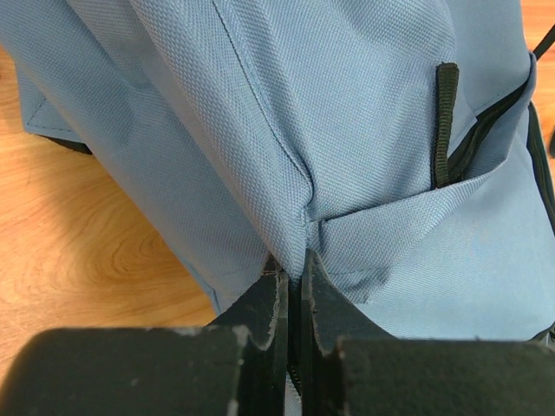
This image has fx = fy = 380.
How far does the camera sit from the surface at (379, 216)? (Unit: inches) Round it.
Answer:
approx. 5 inches
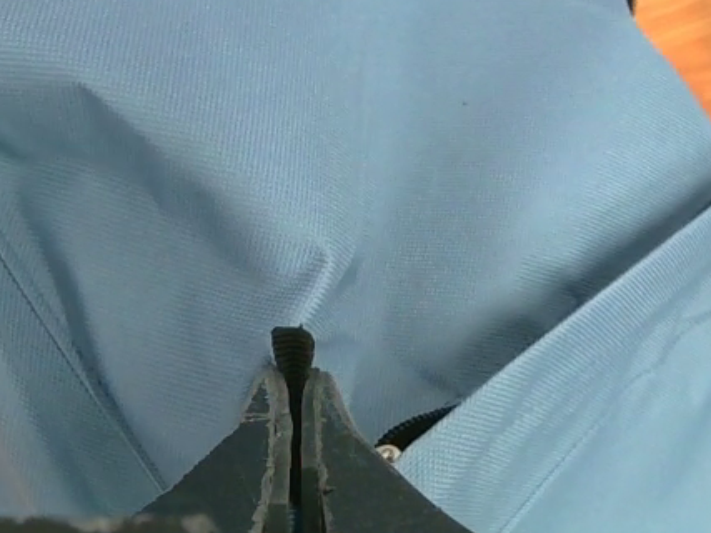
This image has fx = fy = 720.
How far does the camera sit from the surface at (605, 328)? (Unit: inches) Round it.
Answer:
approx. 8 inches
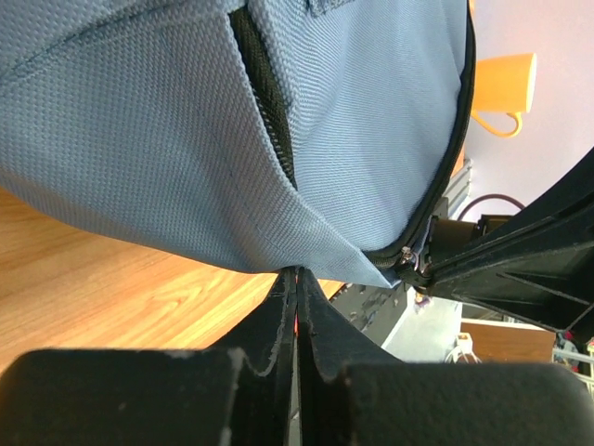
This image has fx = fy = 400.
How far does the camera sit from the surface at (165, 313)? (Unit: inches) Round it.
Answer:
approx. 8 inches
